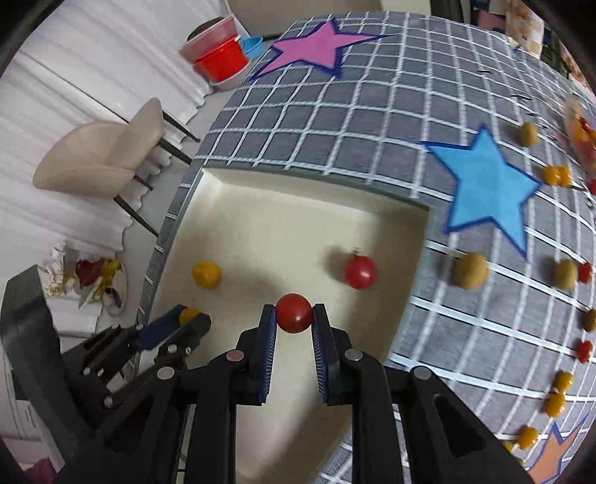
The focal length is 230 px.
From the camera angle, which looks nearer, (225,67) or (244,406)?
(244,406)

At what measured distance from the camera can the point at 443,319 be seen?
0.131 meters

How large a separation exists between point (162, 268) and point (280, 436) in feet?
0.636

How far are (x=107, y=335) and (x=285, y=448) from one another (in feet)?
0.581

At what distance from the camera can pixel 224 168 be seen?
19.5cm

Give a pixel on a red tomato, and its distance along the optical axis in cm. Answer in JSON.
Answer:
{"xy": [294, 312], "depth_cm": 11.0}

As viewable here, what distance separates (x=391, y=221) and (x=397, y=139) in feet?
0.275

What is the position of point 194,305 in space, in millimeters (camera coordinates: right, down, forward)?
(-96, 51, 207)

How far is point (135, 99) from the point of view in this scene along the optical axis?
0.862 metres

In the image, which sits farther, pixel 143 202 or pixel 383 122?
pixel 143 202

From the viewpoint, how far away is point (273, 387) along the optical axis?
0.528 ft

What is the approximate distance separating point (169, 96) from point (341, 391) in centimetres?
165.9

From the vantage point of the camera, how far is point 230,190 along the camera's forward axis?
0.226 meters

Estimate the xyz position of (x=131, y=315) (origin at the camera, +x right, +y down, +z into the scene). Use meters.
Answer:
(-0.960, 0.363, 1.088)

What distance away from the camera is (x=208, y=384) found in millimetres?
60

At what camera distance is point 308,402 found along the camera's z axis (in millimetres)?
149

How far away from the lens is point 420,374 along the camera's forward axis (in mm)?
61

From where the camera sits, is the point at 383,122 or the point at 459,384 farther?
the point at 383,122
